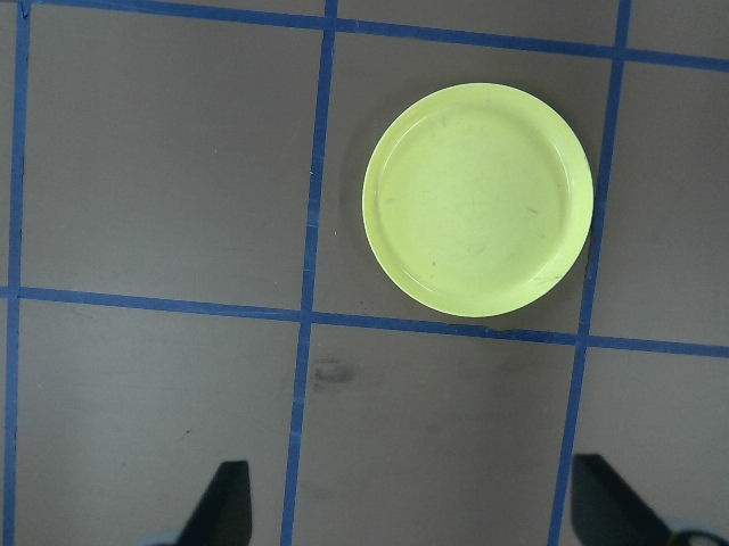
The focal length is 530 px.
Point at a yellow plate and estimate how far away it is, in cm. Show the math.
Location: (476, 196)
Edge pixels: (477, 83), (477, 315)
Apparent size = 315 − 83 = 232 px
Real size ≈ 18.6 cm
Distance from the camera = focal length × real size ÷ apparent size = 530 × 18.6 ÷ 232 = 42.5 cm
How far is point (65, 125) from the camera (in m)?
0.424
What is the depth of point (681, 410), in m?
0.463
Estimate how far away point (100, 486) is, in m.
0.459
